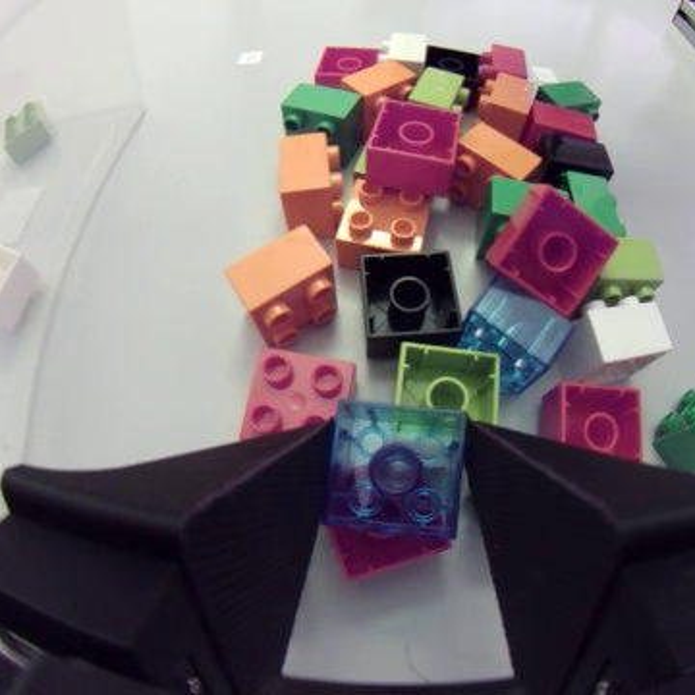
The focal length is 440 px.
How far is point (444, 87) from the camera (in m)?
0.18
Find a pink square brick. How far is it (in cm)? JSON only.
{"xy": [553, 250], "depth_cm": 13.7}
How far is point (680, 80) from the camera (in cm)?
28.4
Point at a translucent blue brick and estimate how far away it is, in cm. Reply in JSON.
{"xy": [398, 444], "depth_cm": 10.4}
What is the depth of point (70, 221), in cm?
16.7
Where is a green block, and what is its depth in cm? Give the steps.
Pixel: (448, 377)
Opposite edges: (399, 376), (498, 389)
Span in the image = sqrt((498 - 399)^2 + (389 - 376)^2) = 100 px
True span: about 3.2 cm
Depth = focal length * true span / span in the image = 440 * 3.2 / 100 = 14.1 cm
